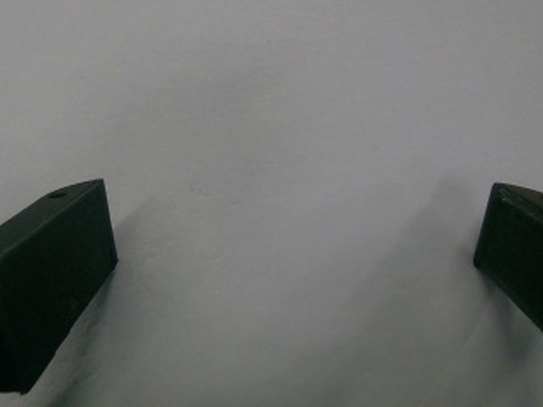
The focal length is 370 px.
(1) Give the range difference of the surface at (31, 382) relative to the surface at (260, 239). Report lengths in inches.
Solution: -1.5 inches
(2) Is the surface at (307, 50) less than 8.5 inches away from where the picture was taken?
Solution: yes
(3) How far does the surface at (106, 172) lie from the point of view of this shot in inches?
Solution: 4.2 inches
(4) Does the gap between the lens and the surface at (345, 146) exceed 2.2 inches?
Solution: yes
